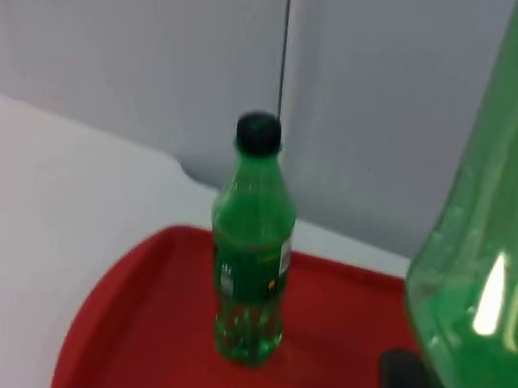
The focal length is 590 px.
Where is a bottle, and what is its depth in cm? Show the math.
Location: (253, 210)
Edges: (214, 238), (290, 238)
Apparent size = 290 - 214 = 76 px
Physical size ~ 5.7 cm
Depth = focal length * physical size / apparent size = 590 * 5.7 / 76 = 44.2 cm
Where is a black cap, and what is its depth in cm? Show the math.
Location: (259, 130)
Edges: (236, 134), (280, 134)
Apparent size = 280 - 236 = 44 px
Physical size ~ 2.9 cm
Depth = focal length * physical size / apparent size = 590 * 2.9 / 44 = 38.9 cm
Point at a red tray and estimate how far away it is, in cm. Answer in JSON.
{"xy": [140, 376], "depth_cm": 52.3}
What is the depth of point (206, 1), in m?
0.58
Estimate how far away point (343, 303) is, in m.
0.61
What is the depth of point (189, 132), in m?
0.69
